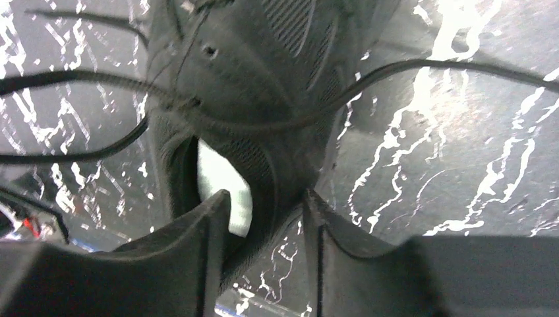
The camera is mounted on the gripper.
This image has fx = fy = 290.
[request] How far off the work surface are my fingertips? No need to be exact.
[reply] About 66 millimeters
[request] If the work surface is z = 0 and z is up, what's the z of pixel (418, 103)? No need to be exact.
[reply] About 0 millimeters
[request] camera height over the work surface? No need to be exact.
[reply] About 172 millimeters
